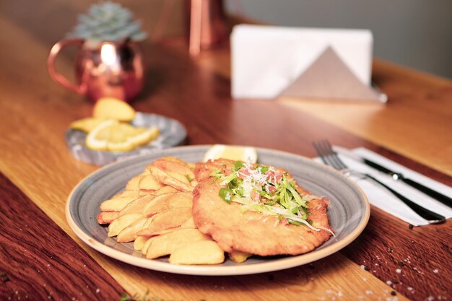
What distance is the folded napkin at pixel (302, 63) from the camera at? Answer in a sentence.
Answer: The distance from the camera to the folded napkin at pixel (302, 63) is 46.5 in.
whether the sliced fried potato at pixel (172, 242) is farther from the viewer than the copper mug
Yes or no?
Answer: No.
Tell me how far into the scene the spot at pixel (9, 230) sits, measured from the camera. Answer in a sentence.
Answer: From where the picture was taken, the spot at pixel (9, 230) is about 32.6 in away.
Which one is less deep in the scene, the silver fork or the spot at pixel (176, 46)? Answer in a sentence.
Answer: Looking at the silver fork and the spot at pixel (176, 46), what sits nearer the lens is the silver fork.
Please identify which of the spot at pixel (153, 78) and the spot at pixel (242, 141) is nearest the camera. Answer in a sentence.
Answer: Weighing the spot at pixel (153, 78) against the spot at pixel (242, 141) for camera distance, the nearer is the spot at pixel (242, 141).
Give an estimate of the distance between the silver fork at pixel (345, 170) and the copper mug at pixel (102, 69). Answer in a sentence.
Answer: The 3D distance between the silver fork at pixel (345, 170) and the copper mug at pixel (102, 69) comes to 14.5 in.
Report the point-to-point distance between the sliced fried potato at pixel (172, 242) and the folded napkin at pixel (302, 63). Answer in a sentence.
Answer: The straight-line distance between the sliced fried potato at pixel (172, 242) and the folded napkin at pixel (302, 63) is 19.8 in.
